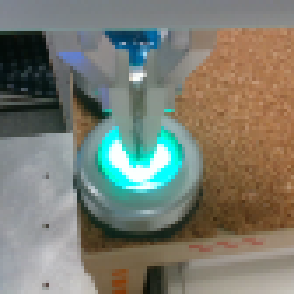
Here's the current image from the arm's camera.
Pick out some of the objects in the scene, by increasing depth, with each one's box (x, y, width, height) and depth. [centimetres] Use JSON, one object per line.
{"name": "silver round push light", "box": [77, 116, 126, 118], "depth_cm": 17.7}
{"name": "black keyboard", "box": [0, 32, 60, 73], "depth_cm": 156.1}

